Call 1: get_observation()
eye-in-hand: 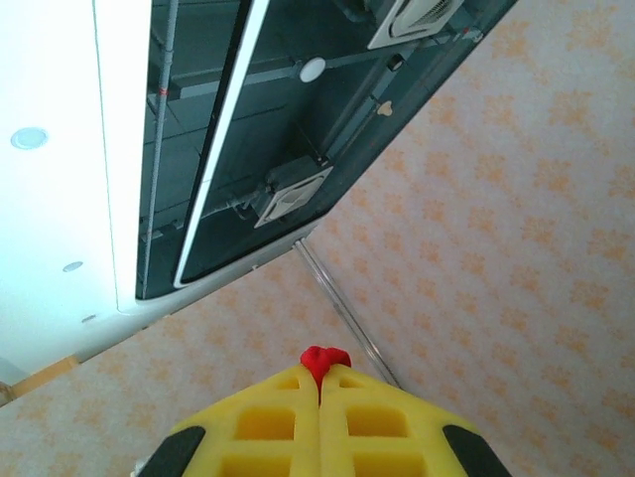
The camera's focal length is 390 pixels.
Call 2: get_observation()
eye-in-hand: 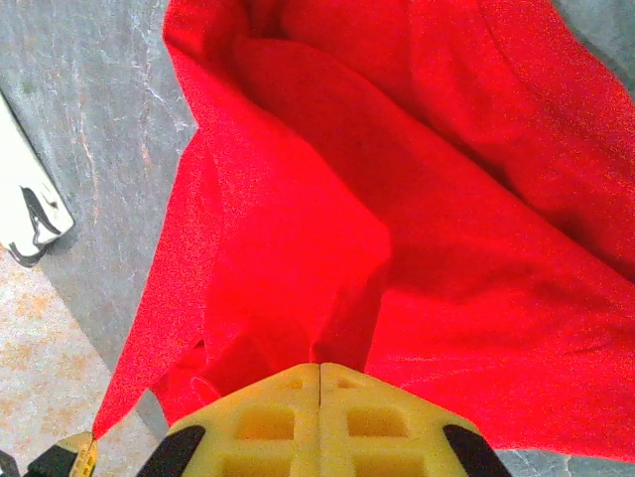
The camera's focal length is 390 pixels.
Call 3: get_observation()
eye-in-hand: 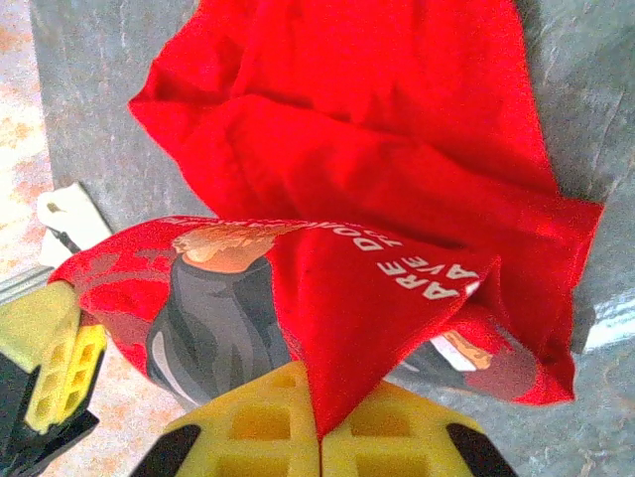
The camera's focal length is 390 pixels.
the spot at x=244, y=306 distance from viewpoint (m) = 0.13
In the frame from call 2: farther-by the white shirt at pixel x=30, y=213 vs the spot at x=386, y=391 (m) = 0.44
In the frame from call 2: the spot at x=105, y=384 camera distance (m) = 0.77
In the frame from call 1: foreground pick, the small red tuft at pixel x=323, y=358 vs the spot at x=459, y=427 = spot at x=459, y=427
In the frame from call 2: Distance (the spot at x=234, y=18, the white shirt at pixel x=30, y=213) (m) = 0.49
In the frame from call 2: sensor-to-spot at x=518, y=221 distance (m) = 0.15
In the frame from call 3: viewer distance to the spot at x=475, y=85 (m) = 0.15
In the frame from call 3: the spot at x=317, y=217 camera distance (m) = 0.22
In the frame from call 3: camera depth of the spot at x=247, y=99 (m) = 0.22
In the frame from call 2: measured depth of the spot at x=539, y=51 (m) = 0.13
